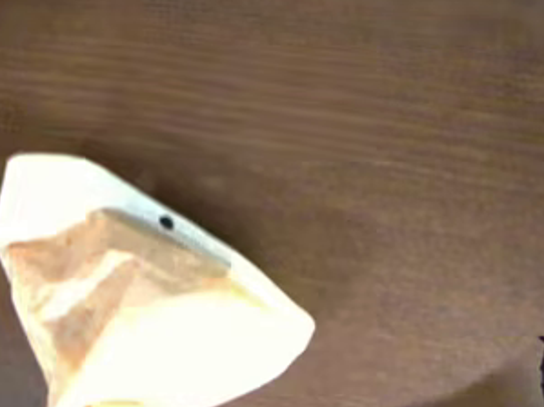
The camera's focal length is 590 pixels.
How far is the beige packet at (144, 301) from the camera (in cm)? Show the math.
True span ~ 11.1 cm
Edge pixels: (18, 315), (277, 288)
Apparent span = sqrt((277 - 18)**2 + (315 - 288)**2) = 260 px
Depth = focal length * true span / apparent span = 590 * 11.1 / 260 = 25.2 cm
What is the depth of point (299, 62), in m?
0.297
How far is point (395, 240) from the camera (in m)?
0.276
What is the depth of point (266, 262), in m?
0.281
